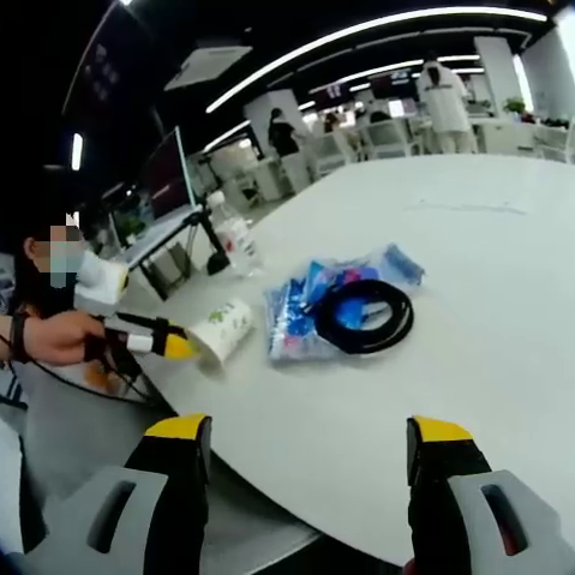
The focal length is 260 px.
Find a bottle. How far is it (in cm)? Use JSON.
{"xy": [231, 227], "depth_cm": 43.6}
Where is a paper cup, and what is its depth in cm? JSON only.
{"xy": [216, 335], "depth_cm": 30.1}
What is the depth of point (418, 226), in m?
0.424
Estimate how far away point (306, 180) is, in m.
3.288
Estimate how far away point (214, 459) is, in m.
0.218
